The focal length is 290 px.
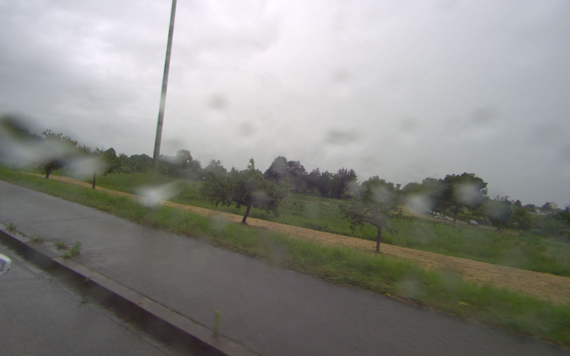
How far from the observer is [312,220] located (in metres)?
35.8

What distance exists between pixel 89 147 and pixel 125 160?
12.5 ft

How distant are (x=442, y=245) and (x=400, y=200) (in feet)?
52.6

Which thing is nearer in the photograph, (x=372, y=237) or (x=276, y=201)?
(x=276, y=201)

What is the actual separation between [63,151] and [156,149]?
128 ft

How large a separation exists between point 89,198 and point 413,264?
14.5 m

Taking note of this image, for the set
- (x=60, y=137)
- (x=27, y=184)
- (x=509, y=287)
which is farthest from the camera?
(x=60, y=137)

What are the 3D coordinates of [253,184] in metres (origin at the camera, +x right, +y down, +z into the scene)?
(-2.35, -0.07, 20.81)

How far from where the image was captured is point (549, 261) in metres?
26.3

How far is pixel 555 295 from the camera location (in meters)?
11.6

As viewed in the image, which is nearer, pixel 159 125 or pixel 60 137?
pixel 159 125

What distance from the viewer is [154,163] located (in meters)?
7.23

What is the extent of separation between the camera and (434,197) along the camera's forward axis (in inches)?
2973

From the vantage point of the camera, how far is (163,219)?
22.2 feet

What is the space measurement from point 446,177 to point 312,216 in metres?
52.7

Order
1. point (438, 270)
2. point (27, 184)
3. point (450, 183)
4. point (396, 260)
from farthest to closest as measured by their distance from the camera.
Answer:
point (450, 183) → point (396, 260) → point (438, 270) → point (27, 184)

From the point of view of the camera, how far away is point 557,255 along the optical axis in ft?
97.2

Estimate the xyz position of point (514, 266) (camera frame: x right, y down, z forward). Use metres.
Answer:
(17.94, 6.13, 23.05)

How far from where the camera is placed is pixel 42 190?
996 cm

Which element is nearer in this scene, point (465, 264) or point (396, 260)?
point (396, 260)

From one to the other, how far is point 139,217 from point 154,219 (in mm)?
414

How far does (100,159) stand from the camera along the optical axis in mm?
32550

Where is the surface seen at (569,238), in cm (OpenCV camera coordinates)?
(5638, 1016, 5829)
